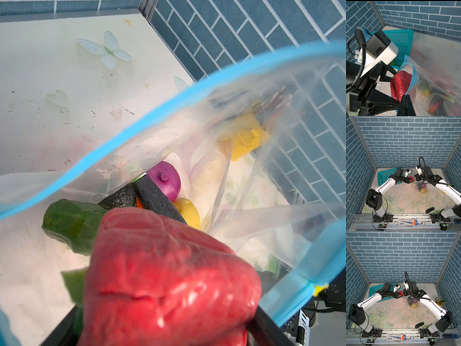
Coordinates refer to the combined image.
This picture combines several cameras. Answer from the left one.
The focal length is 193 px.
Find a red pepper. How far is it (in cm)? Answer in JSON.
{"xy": [164, 278], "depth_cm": 6.1}
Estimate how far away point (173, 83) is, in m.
0.520
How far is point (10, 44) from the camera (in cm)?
32.7
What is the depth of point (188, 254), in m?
0.068
